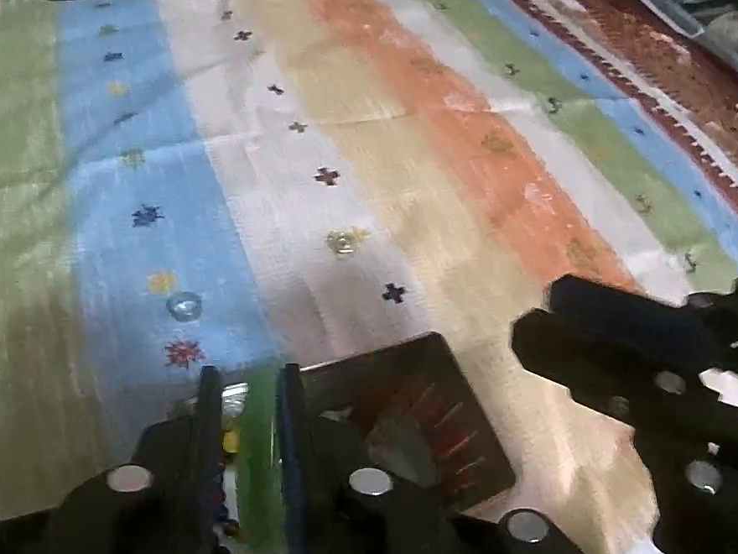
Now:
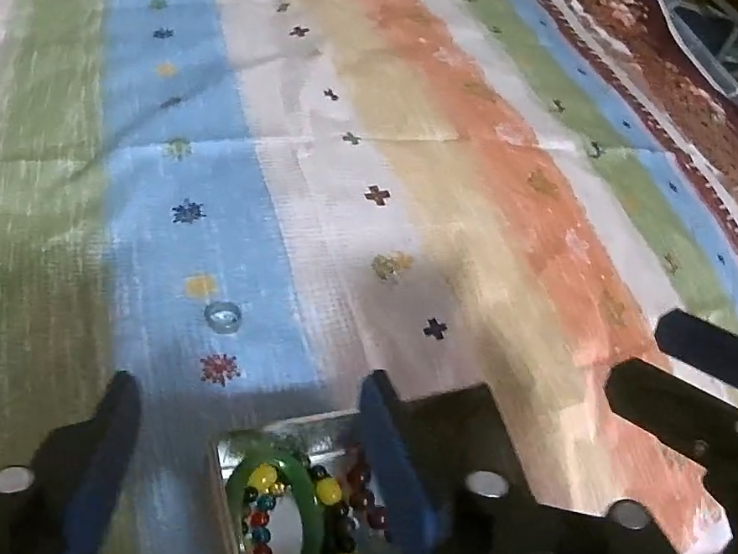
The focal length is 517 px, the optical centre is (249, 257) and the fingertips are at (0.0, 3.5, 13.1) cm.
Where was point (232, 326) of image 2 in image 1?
[194, 314]
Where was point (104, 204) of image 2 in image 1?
[68, 219]
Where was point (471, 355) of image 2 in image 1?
[434, 314]
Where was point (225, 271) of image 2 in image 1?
[183, 265]
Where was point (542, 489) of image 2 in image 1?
[521, 435]
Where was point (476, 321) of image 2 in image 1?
[437, 282]
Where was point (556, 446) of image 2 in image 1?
[533, 393]
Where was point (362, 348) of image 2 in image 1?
[321, 319]
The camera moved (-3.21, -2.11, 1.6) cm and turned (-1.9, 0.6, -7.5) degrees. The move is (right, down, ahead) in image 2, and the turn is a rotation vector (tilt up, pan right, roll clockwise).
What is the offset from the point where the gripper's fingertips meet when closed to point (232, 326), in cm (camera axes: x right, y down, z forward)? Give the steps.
In image 1: (194, 314)
Lens distortion: small
Without the rotation = (194, 314) rotated by (1.9, -0.6, 7.5) degrees = (183, 289)
Disparity in x = 183 - 232 = -49 px
Pixels from centre = 183 - 249 = -66 px
Depth = (focal length * move right - pixels from centre * move ahead) / disparity = (517 * (-3.21) - (-66) * 1.6) / (-49) = (-1659.57 - (-105.6)) / (-49) = -1553.97 / (-49) = 31.7 cm
Right of the camera = (x - centre x) * depth / focal length = (232 - 249) * 31.7 / 517 = -1.0 cm
Down from the camera = (y - centre y) * depth / focal length = (326 - 257) * 31.7 / 517 = 4.2 cm
From the fingertips = (right, down, depth) - fingertips = (-1.0, 4.2, 31.7) - (0.0, 3.5, 13.1) = (-1.0, 0.7, 18.6) cm
Between the fingers? no
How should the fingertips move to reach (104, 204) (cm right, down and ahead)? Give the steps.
In image 1: (68, 219)
Lens distortion: too large to triangulate
Depth ≈ 34.5 cm
Right of the camera ≈ -10.0 cm
Down from the camera ≈ -3.7 cm
From the fingertips = (right, down, depth) - fingertips = (-10.0, -3.7, 34.5) - (0.0, 3.5, 13.1) = (-10.0, -7.2, 21.4) cm
Between the fingers? no
